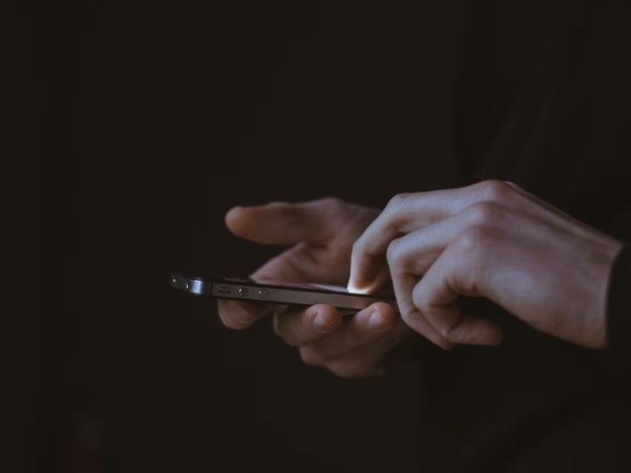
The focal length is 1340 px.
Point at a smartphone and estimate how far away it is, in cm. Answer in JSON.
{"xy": [277, 291], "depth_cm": 65.8}
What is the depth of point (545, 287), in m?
0.526
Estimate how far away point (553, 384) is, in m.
0.620
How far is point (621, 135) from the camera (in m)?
0.601
